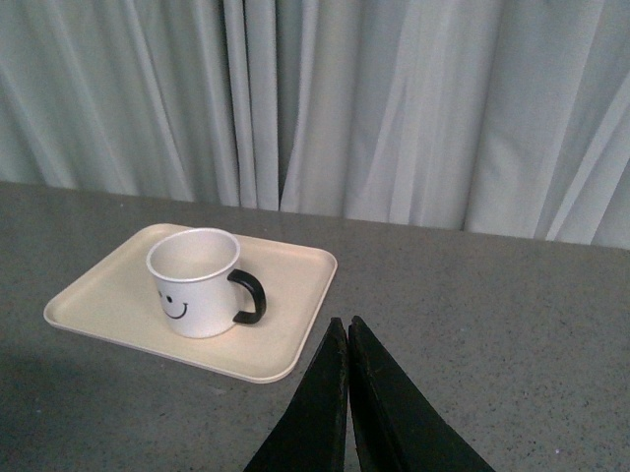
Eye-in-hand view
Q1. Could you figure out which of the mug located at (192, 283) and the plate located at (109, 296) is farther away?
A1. The plate

